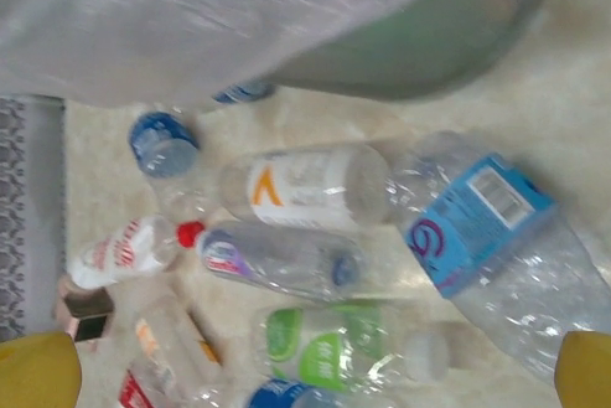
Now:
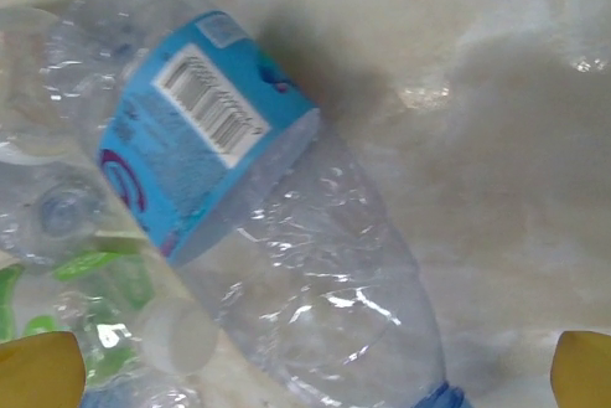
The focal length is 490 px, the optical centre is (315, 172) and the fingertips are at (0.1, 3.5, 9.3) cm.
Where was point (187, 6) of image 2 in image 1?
[480, 150]
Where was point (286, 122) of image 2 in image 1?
[543, 207]
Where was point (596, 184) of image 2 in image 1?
out of view
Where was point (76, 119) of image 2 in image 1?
[401, 203]
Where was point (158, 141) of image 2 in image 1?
[463, 214]
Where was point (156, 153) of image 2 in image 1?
[461, 220]
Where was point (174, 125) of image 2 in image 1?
[476, 205]
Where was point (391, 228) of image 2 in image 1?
[596, 273]
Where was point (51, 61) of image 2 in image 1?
[402, 170]
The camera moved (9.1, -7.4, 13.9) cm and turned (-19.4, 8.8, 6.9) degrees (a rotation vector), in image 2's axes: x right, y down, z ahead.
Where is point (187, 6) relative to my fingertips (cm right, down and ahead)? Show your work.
Same point in image 1: (480, 150)
Lens distortion: small
Without the rotation = (480, 150) rotated by (19.4, -8.8, -6.9) degrees = (395, -38)
Shift in x = 395 − 187 = 208 px
Pixels from centre = 395 − 315 = 80 px
Depth = (focal length × move right − pixels from centre × move ahead) / shift = (490 × 9.1 − 80 × 13.9) / 208 = (4459 − 1112) / 208 = 3347 / 208 = 16.1 cm
Right of the camera = (x − centre x) × depth / focal length = (187 − 315) × 16.1 / 490 = -4.2 cm
Down from the camera = (y − centre y) × depth / focal length = (6 − 172) × 16.1 / 490 = -5.5 cm
Offset = (right, down, depth) − fingertips = (-4.2, -5.5, 16.1) − (0.1, 3.5, 9.3) = (-4.3, -9.0, 6.8) cm
Is that point where the fingertips would close? no
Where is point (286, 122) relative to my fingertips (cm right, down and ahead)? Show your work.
Same point in image 1: (543, 207)
Lens distortion: small
Without the rotation = (543, 207) rotated by (19.4, -8.8, -6.9) degrees = (456, 17)
Shift in x = 456 − 286 = 170 px
Pixels from centre = 456 − 315 = 141 px
Depth = (focal length × move right − pixels from centre × move ahead) / shift = (490 × 9.1 − 141 × 13.9) / 170 = (4459 − 1959.9) / 170 = 2499.1 / 170 = 14.7 cm
Right of the camera = (x − centre x) × depth / focal length = (286 − 315) × 14.7 / 490 = -0.9 cm
Down from the camera = (y − centre y) × depth / focal length = (122 − 172) × 14.7 / 490 = -1.5 cm
Offset = (right, down, depth) − fingertips = (-0.9, -1.5, 14.7) − (0.1, 3.5, 9.3) = (-1.0, -5.0, 5.4) cm
Is that point where the fingertips would close? no
